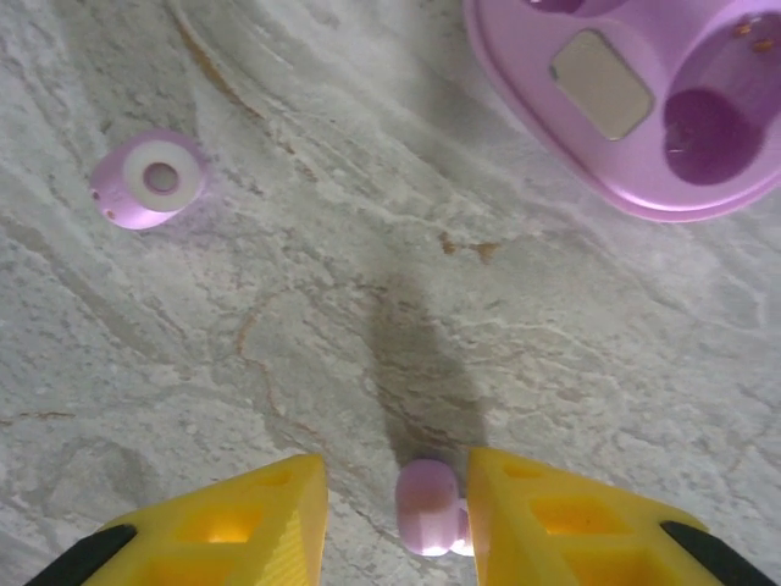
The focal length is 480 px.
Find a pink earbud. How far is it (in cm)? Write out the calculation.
Position in the image: (427, 507)
Edges: (429, 460), (436, 556)
Apparent span = √((436 - 429)² + (556 - 460)²) = 96 px
True span ≈ 2.0 cm
Distance = focal length · true span / apparent span = 480 · 2.0 / 96 = 10.0 cm
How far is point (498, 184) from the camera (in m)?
0.09
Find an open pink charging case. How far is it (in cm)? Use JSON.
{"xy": [647, 110], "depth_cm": 6.8}
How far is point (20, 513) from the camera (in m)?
0.13
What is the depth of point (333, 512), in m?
0.12
